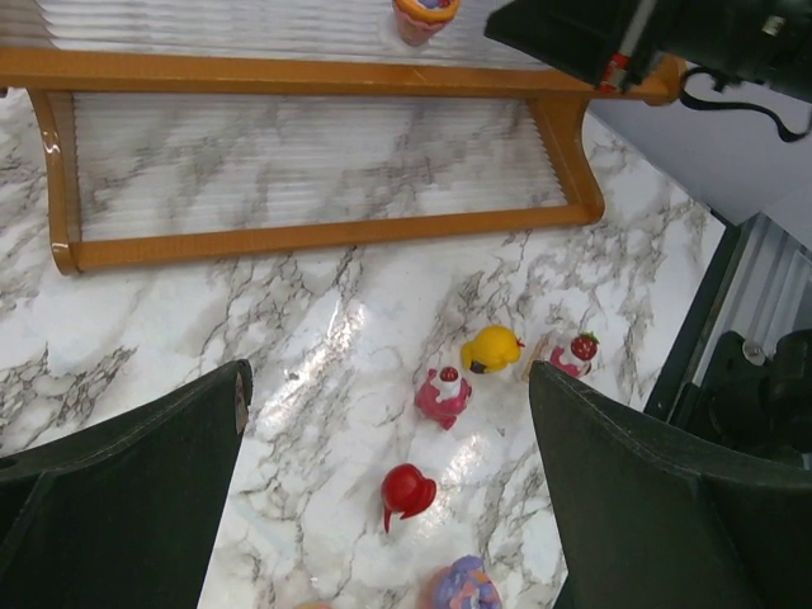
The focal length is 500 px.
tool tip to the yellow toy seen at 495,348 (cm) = 26
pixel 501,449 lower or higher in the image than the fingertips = lower
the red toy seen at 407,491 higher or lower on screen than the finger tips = lower
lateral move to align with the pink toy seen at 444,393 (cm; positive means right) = 3
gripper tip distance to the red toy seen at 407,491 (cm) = 22
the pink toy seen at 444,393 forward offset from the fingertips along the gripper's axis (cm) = 11
